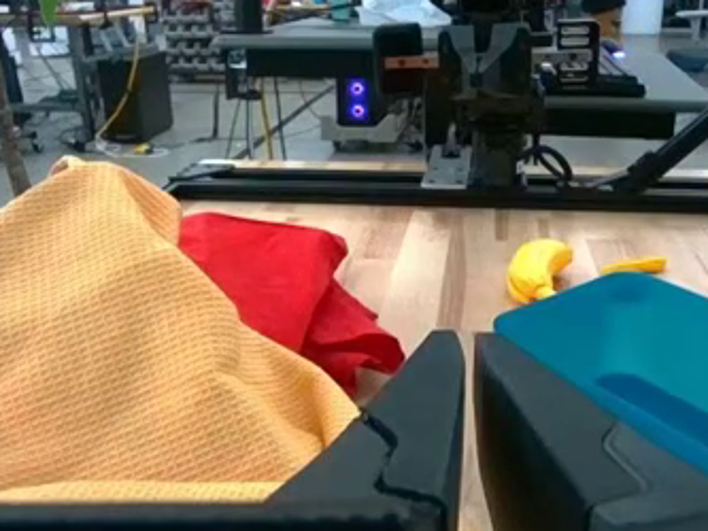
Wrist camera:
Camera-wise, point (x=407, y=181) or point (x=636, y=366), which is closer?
point (x=636, y=366)
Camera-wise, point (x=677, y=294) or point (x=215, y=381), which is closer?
point (x=215, y=381)
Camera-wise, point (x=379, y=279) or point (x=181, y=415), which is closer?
point (x=181, y=415)
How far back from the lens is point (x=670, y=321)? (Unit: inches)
15.4
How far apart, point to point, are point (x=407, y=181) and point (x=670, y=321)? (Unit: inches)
18.7
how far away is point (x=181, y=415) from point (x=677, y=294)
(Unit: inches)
11.2
